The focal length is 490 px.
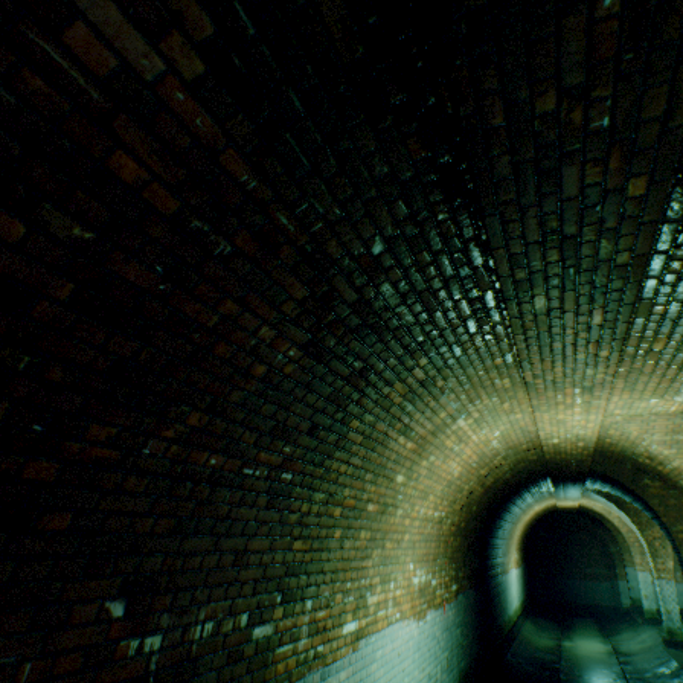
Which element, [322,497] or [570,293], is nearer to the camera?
[570,293]

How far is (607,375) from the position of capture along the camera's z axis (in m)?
4.43

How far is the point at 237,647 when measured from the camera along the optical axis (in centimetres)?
318

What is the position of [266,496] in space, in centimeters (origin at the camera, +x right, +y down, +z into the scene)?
(-49, 104, 333)

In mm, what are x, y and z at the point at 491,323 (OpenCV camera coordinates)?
(1164, -134, 3673)

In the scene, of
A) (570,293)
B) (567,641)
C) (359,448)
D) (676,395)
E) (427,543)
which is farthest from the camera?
(567,641)

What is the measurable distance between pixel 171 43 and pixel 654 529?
1832 centimetres

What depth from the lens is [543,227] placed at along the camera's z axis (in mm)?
2378

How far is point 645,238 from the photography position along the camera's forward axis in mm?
2414

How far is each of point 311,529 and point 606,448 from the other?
6367mm

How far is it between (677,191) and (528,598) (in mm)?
25980

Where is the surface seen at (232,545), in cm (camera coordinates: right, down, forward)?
(-67, 127, 311)

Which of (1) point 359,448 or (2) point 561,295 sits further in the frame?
(1) point 359,448

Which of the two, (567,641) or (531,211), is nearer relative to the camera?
(531,211)

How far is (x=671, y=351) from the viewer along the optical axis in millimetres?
3834

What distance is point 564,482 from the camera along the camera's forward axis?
1231 cm

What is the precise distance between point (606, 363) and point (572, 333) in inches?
33.7

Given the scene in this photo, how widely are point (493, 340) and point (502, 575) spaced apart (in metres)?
14.2

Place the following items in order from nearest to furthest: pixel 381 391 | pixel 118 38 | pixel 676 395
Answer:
pixel 118 38, pixel 381 391, pixel 676 395

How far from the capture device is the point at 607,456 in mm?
8759

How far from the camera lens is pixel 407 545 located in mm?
6382

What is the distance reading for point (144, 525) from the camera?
8.13 feet

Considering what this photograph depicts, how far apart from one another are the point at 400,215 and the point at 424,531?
578cm
